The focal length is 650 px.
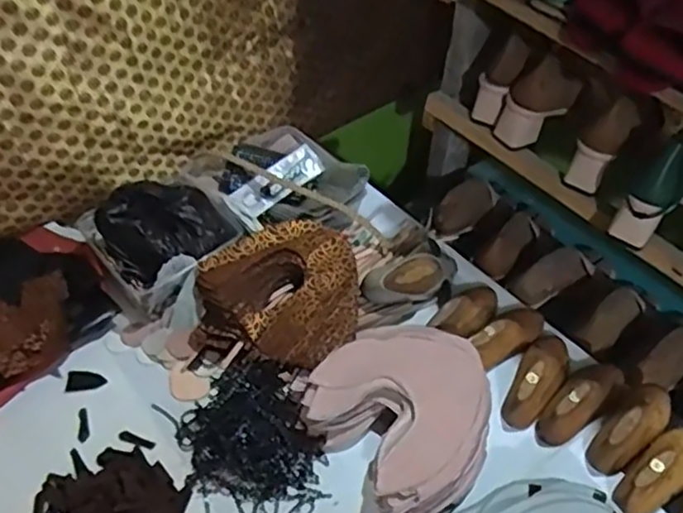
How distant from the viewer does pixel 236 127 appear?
100.3 centimetres

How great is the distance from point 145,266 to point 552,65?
57.0 cm

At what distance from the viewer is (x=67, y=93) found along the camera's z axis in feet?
2.59

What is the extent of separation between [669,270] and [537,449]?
27.5cm

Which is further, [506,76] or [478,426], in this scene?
[506,76]

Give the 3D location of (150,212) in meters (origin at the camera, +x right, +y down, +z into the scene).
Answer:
(-0.235, -0.055, 0.802)

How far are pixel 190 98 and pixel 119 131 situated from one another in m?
0.11

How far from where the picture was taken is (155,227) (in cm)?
79.3

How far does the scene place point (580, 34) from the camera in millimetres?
727

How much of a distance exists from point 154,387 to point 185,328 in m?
0.08

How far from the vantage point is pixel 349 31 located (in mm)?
1049

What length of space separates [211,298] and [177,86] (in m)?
0.32

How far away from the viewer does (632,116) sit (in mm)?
809

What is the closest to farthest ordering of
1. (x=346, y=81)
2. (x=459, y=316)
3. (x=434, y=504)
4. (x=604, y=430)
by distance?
(x=434, y=504)
(x=604, y=430)
(x=459, y=316)
(x=346, y=81)

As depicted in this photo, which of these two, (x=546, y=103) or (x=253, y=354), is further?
(x=546, y=103)

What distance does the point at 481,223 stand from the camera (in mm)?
1113

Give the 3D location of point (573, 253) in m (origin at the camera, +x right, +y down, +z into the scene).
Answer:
(0.360, -0.004, 1.010)

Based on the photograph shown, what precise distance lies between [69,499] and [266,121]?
0.62 metres

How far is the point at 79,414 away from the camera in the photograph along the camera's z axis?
28.21 inches

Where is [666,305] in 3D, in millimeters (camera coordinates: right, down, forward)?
(528, 80, 1059)

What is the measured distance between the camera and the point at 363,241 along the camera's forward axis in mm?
892

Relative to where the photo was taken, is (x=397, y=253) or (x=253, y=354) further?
(x=397, y=253)

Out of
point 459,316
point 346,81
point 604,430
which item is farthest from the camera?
point 346,81
